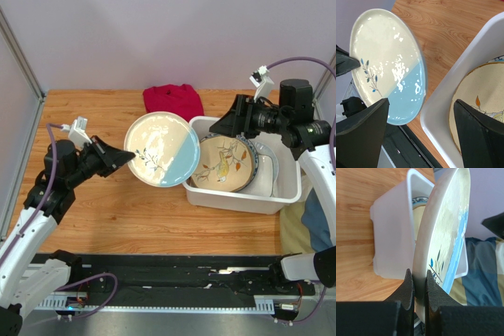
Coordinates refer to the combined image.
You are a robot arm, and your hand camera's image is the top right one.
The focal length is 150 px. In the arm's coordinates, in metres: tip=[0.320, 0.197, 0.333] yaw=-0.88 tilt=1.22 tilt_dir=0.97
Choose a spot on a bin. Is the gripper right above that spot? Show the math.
Bin: pixel (438, 115)
Spot straight below the gripper: (492, 113)
Error right in the picture ≈ -0.089 m
Error up in the picture ≈ -0.007 m
Picture right, in the arm's axes = (cos(yaw), sin(yaw)) = (cos(-0.88), sin(-0.88)) = (0.637, -0.771)
Picture up, in the arm's axes = (-sin(yaw), cos(yaw)) = (0.771, 0.637)
Move = error right × picture right + error up × picture up = -0.089 × (0.637, -0.771) + (-0.007) × (0.771, 0.637) = (-0.062, 0.064) m
Goal = tip + move = (0.320, 0.197) + (-0.062, 0.064) = (0.258, 0.261) m
Length of the move = √((-0.062)² + 0.064²) = 0.089 m
Lined up (within 0.02 m)? 0.089 ≥ 0.02, so no
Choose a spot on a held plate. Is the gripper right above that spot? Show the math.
Held plate: pixel (389, 66)
Spot straight below the gripper: (492, 113)
Error right in the picture ≈ -0.101 m
Error up in the picture ≈ 0.072 m
Picture right, in the arm's axes = (cos(yaw), sin(yaw)) = (cos(-0.88), sin(-0.88)) = (0.637, -0.771)
Picture up, in the arm's axes = (-sin(yaw), cos(yaw)) = (0.771, 0.637)
Move = error right × picture right + error up × picture up = -0.101 × (0.637, -0.771) + 0.072 × (0.771, 0.637) = (-0.009, 0.124) m
Goal = tip + move = (0.320, 0.197) + (-0.009, 0.124) = (0.311, 0.321) m
Length of the move = √((-0.009)² + 0.124²) = 0.124 m
Lined up (within 0.02 m)? 0.124 ≥ 0.02, so no
